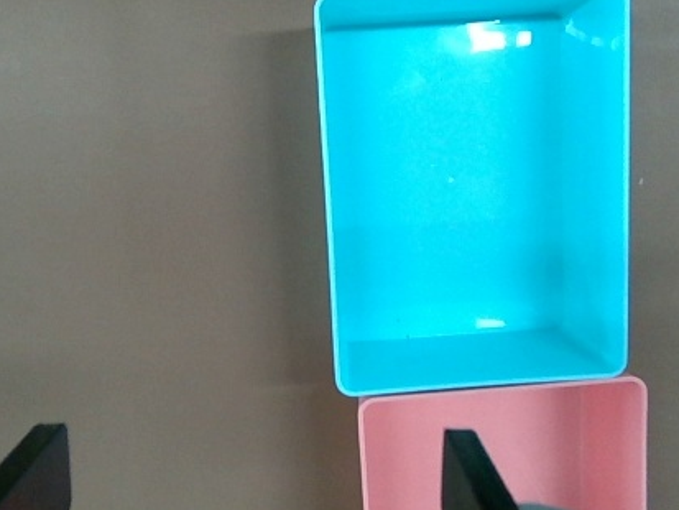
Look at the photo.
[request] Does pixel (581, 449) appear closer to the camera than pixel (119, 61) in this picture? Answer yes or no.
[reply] no
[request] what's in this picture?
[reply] a bright blue plastic bin and a pink one sit next to each other on a brownish-grey surface, with dark gripper fingers showing at the bottom edge.
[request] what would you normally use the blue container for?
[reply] it's normally used for holding or sorting small items.
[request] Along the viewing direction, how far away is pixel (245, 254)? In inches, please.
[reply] 23.5 inches
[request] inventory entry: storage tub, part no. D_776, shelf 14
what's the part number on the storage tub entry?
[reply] the part number is D_776.
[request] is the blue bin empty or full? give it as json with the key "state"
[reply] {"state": "empty"}
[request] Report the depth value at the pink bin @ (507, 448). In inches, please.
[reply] 25.6 inches
